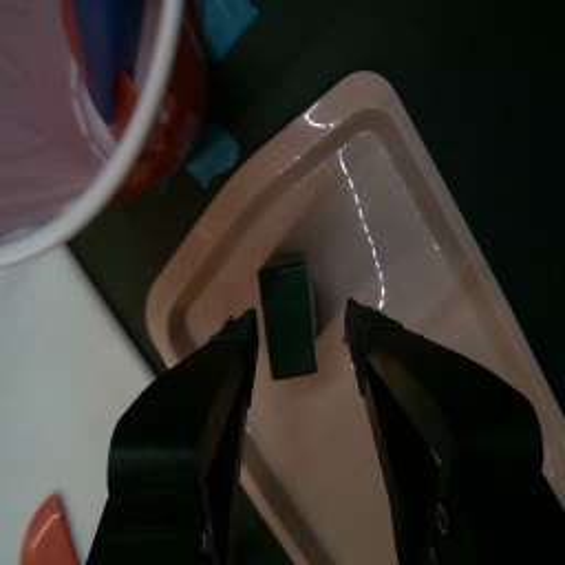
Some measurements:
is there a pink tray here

yes

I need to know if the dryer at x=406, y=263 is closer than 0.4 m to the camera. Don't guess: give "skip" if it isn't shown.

skip

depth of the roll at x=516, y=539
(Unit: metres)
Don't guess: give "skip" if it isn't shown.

skip

